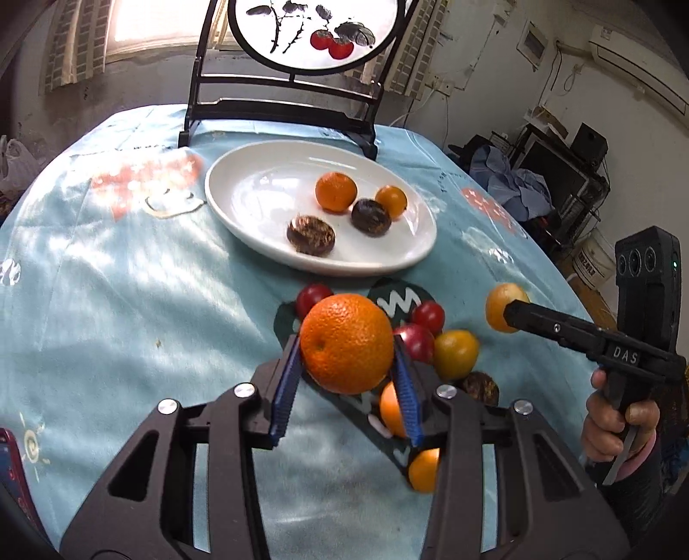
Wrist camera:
Q: Of the dimpled-skinned orange near (347, 343) and the glossy white ceramic plate near (241, 181), which one is farther from the camera?
A: glossy white ceramic plate
Q: Measure how far the glossy white ceramic plate near (241, 181) and the matt printed cloth tablecloth near (129, 276) are from each other. [mm]
A: 166
Q: Measure how much further back the spot at (129, 186) is relative to the matt printed cloth tablecloth near (129, 276). [mm]
A: 58
Q: From this vantage point, how far off is the spot at (538, 234)? [mm]
A: 864
Q: What's the camera's distance to the spot at (252, 425)? [mm]
A: 64
Q: Depth estimate for the spot at (472, 192), please. [mm]
A: 486
